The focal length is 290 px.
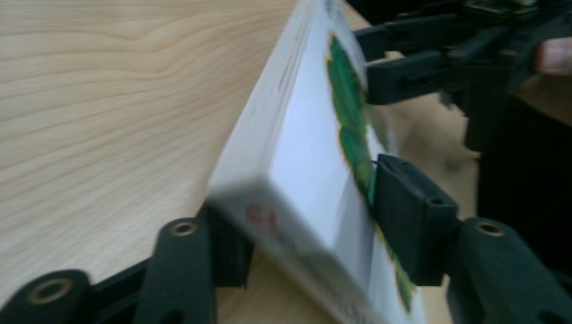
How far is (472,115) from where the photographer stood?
217 millimetres

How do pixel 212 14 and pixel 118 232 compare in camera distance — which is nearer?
pixel 118 232

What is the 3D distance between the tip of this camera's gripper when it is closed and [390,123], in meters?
0.183

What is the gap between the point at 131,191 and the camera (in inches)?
4.56

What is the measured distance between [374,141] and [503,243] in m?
0.102

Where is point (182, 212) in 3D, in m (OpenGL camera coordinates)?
(-0.043, -0.021, -0.121)

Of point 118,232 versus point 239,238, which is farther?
point 118,232

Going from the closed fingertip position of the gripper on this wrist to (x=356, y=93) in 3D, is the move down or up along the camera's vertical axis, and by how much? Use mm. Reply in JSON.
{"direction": "up", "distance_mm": 44}

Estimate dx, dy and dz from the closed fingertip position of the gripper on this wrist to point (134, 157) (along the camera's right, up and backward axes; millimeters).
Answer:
(-75, 9, -11)

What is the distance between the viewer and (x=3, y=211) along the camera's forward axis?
0.302ft

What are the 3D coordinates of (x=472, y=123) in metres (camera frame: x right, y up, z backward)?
(0.143, 0.030, -0.224)

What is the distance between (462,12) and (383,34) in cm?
5.3

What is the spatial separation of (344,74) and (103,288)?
13.2 cm

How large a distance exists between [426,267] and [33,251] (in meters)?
0.115

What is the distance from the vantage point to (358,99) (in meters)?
0.155

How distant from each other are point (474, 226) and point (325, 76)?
0.083m

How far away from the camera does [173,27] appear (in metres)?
0.187

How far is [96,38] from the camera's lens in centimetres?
15.0

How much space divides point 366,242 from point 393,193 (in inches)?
0.70

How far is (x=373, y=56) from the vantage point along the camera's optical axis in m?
0.222

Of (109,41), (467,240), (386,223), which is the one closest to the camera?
(467,240)

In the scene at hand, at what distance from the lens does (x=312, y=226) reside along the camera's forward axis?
2.76 inches

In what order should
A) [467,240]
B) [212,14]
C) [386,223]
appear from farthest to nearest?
[212,14], [386,223], [467,240]

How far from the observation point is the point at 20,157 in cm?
10.3

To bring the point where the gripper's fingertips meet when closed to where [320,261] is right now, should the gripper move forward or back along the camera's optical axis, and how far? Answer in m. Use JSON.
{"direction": "back", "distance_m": 0.039}

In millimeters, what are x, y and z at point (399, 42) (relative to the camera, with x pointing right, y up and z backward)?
(83, 88, -215)
